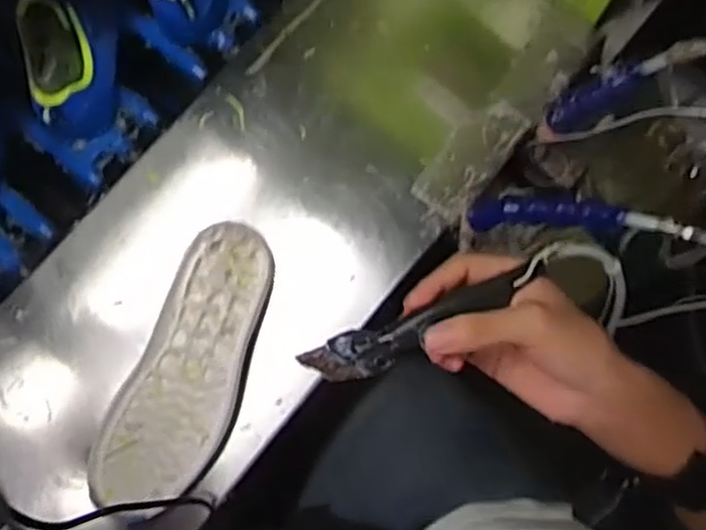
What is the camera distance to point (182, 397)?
0.58 metres

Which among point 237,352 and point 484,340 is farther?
point 237,352

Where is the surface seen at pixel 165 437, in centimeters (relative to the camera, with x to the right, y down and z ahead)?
(-14.8, 13.5, 57.5)

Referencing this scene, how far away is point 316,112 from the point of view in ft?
2.11

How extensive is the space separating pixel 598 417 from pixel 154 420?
0.34 meters

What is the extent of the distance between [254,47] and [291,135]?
90mm

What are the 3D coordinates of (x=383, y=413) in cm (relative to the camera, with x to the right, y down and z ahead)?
(3.0, 14.8, 72.9)

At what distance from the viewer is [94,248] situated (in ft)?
2.03

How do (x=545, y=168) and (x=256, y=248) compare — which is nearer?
(x=256, y=248)

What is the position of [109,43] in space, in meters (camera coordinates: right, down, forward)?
(-0.222, -0.203, 0.669)

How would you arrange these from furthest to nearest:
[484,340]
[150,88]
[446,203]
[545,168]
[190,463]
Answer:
[150,88], [545,168], [446,203], [190,463], [484,340]

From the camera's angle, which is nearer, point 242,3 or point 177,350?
point 177,350

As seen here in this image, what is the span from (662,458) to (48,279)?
482 mm

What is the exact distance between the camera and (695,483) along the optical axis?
18.13 inches

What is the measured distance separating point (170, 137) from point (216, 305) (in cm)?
15.6

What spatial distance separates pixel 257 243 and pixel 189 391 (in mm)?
130

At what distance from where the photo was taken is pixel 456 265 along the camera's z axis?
43.4 cm

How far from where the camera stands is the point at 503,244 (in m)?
0.68

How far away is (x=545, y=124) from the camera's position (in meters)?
0.65

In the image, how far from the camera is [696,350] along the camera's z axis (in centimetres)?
126.0

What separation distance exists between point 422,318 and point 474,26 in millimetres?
533

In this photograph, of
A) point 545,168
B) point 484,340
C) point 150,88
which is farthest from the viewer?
point 150,88

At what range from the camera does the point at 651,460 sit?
44.5 centimetres
